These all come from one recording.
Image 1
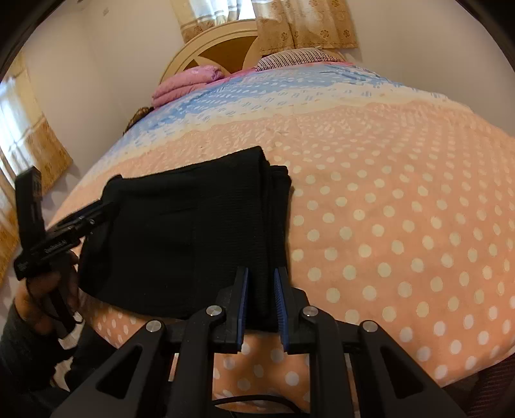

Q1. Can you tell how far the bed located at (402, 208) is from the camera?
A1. approximately 12.2 cm

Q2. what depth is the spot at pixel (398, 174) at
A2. approximately 14.0 cm

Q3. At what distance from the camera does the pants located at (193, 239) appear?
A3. approximately 15.1 cm

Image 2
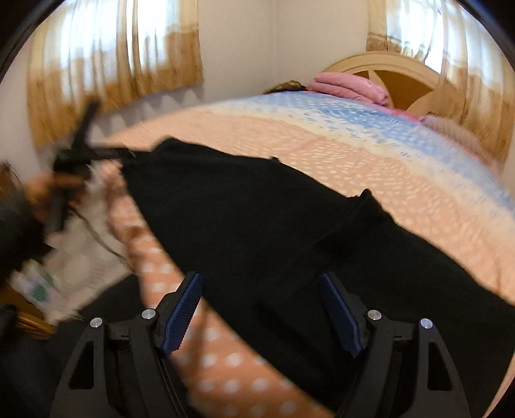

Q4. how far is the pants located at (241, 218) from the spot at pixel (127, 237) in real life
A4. approximately 14.0 cm

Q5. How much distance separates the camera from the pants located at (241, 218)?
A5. approximately 17.9 cm

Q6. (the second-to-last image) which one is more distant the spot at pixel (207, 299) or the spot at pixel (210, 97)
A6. the spot at pixel (210, 97)

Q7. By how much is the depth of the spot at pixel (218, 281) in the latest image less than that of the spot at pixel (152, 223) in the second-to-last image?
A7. 2.3 cm

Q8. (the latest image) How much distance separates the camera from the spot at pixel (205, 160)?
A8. approximately 25.6 cm

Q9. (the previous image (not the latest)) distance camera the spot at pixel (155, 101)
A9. approximately 128.4 cm

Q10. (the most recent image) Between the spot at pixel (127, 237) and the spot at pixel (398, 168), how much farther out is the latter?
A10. approximately 9.4 cm

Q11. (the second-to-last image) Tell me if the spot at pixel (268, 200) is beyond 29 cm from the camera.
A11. no

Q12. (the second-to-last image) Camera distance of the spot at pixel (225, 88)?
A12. approximately 83.8 cm

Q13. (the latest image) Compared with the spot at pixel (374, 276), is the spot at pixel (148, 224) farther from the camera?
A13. yes

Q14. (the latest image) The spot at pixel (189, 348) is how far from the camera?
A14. approximately 11.0 cm

